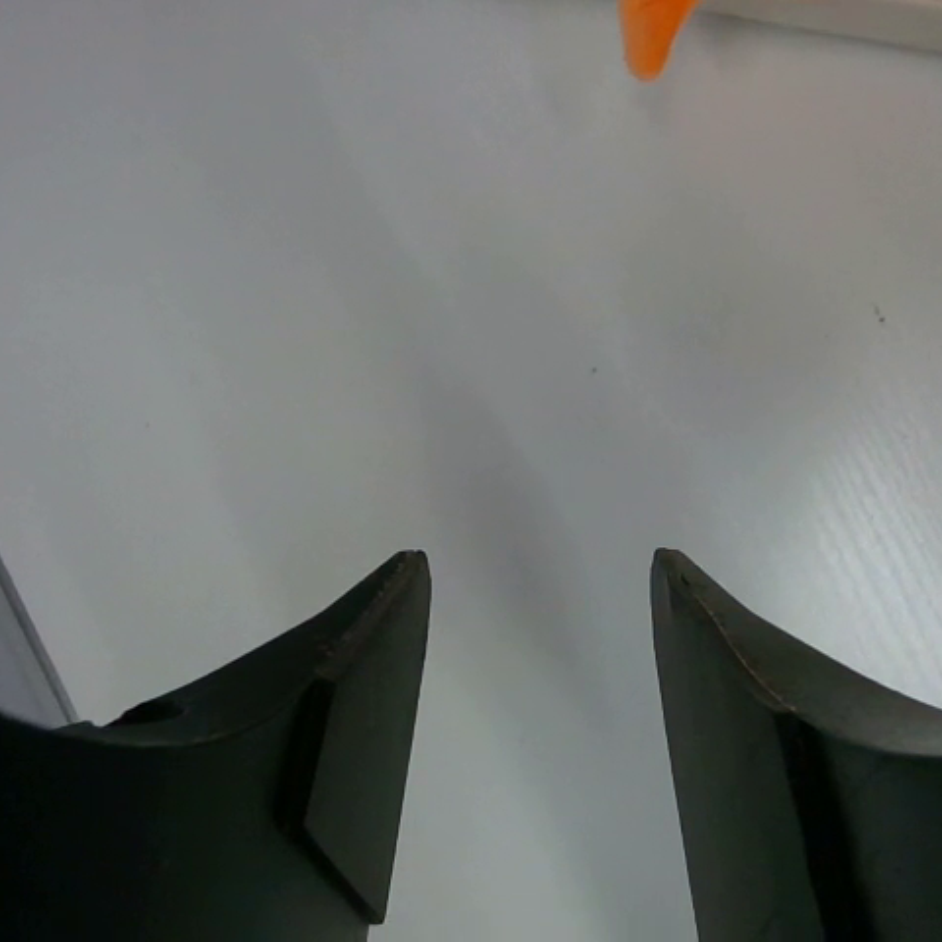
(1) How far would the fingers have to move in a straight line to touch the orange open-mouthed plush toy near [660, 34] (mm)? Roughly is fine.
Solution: around 127 mm
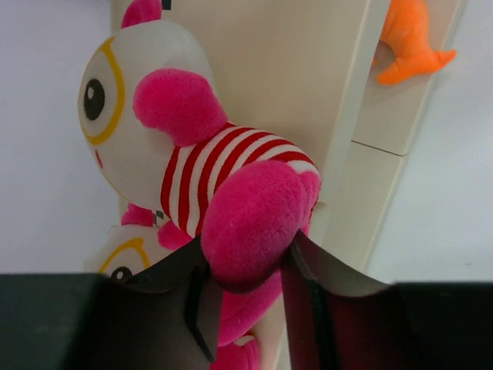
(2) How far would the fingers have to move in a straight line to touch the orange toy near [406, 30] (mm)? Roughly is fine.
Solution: around 254 mm
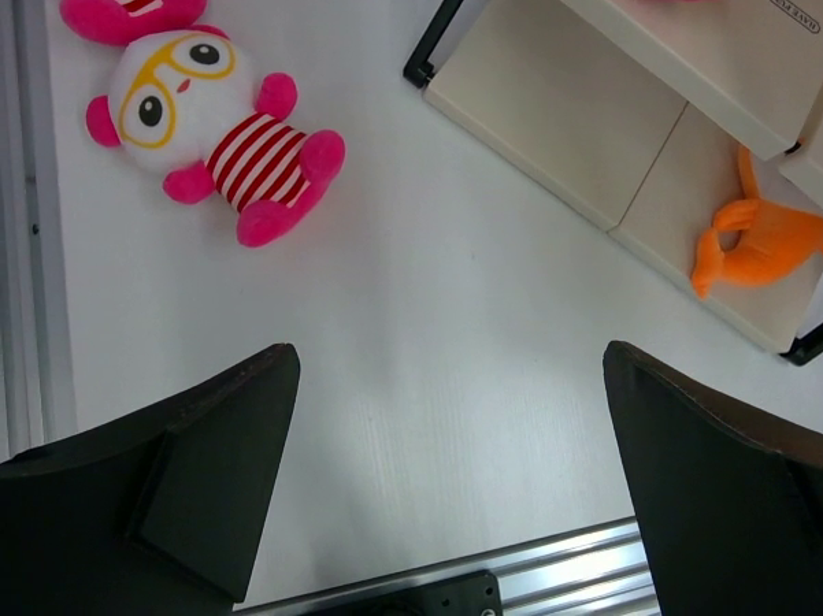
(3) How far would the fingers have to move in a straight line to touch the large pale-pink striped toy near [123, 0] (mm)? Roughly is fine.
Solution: around 448 mm
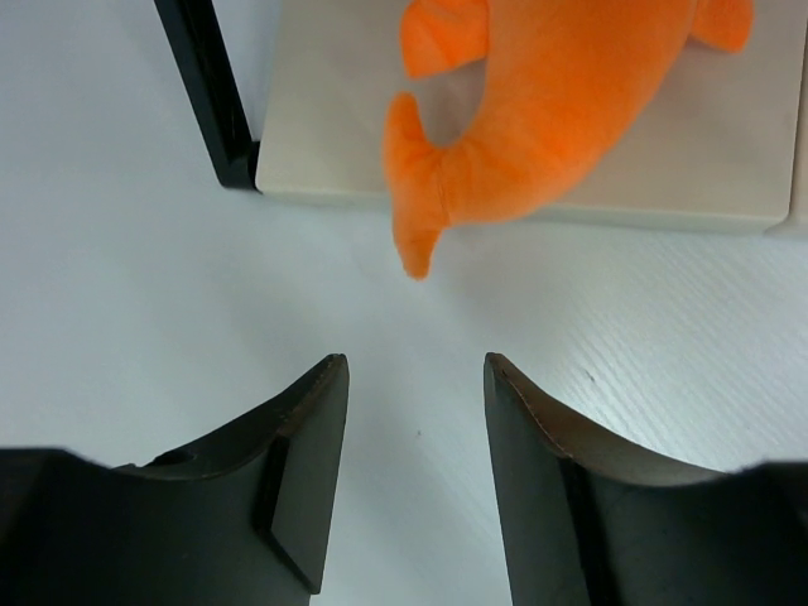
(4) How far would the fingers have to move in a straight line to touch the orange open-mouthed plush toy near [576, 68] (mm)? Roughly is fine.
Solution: around 108 mm
